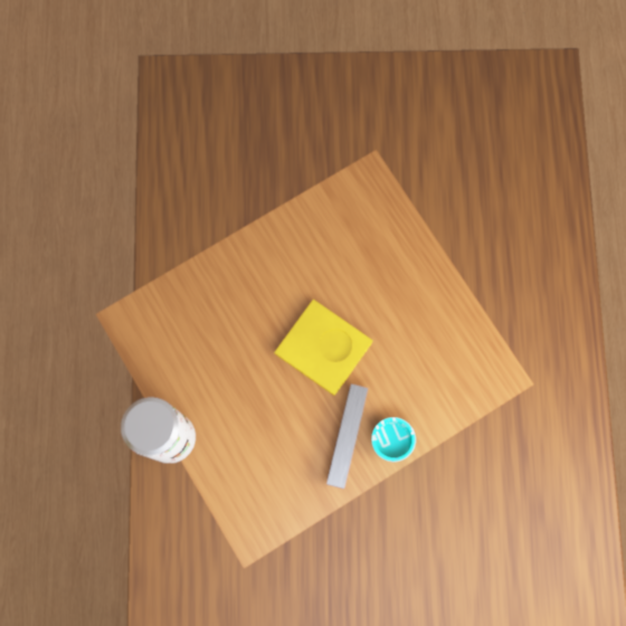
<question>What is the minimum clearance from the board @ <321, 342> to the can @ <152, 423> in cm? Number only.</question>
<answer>11</answer>
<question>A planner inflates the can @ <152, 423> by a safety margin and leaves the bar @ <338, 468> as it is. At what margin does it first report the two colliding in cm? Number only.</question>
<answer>14</answer>
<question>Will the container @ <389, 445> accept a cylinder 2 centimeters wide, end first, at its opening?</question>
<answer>yep</answer>
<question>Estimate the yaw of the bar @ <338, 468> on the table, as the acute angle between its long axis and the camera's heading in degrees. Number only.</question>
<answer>13</answer>
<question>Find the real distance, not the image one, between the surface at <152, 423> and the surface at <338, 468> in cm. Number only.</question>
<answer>21</answer>
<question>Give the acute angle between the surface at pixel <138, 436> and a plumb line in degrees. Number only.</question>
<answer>90</answer>
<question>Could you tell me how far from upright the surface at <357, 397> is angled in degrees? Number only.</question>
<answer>90</answer>
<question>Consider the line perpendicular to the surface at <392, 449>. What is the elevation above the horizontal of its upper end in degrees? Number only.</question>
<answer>90</answer>
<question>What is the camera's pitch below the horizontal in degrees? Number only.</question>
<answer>78</answer>
